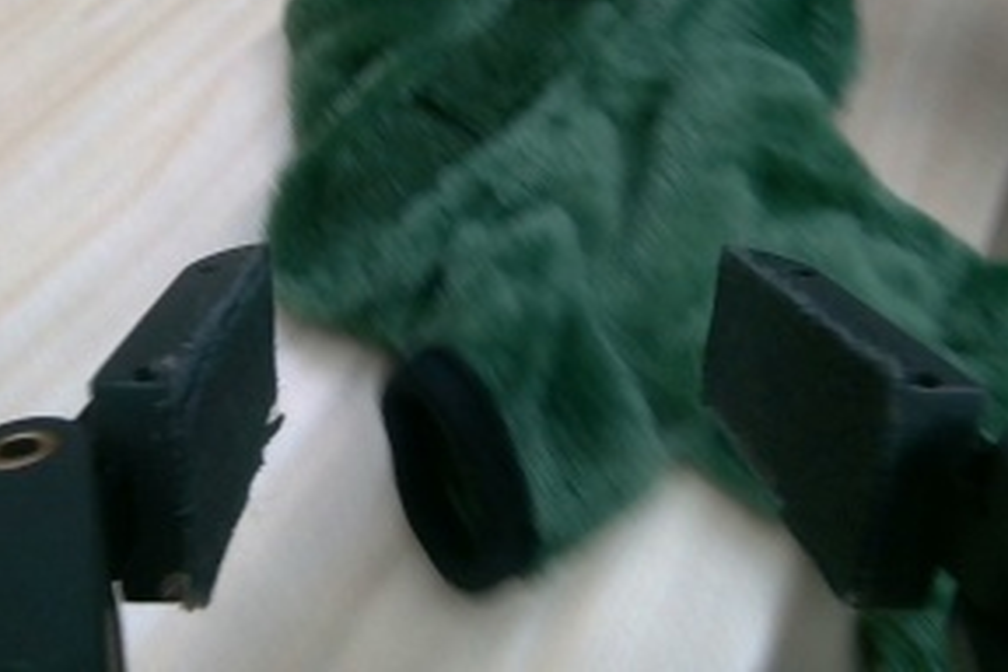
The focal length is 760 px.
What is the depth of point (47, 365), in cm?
17.6
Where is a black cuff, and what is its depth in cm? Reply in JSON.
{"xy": [456, 470], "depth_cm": 14.3}
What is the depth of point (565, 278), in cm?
15.3
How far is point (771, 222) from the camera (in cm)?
16.3
